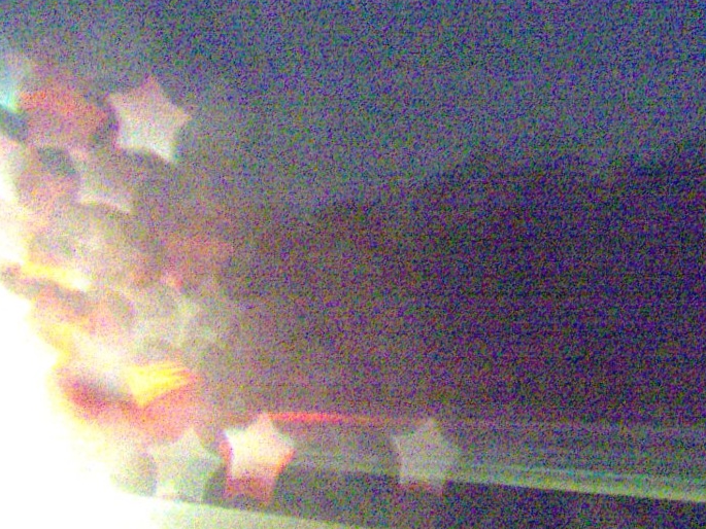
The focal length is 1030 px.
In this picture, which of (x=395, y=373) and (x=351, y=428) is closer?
(x=351, y=428)

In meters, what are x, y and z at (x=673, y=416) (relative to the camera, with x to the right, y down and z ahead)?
(11.43, 5.24, 35.37)

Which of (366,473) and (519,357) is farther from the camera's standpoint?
(519,357)

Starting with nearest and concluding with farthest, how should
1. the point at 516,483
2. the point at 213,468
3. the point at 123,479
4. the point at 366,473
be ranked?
the point at 516,483 → the point at 366,473 → the point at 213,468 → the point at 123,479

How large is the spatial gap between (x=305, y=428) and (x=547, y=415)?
37.4 ft

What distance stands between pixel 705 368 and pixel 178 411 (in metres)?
31.1

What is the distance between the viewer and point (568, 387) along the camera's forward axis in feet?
133

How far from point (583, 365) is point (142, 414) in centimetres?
2412

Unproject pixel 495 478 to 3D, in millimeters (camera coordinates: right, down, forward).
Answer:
(833, 1211, 5869)

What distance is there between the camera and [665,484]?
5115 millimetres

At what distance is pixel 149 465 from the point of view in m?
8.68

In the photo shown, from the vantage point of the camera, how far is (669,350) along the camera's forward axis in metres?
39.9

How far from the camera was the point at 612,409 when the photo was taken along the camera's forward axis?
37.5 meters

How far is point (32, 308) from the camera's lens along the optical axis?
1.99 metres

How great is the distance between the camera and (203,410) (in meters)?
56.4

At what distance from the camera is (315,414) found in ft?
162

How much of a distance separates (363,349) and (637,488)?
49493 mm

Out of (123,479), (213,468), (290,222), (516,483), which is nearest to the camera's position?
(290,222)

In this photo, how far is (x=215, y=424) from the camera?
49.5 meters

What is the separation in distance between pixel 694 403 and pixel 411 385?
50.5ft

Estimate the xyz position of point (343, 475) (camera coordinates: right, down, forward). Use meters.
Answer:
(-0.06, 1.40, 6.94)

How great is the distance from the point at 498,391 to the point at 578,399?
15.5 feet

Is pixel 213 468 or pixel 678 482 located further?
pixel 213 468
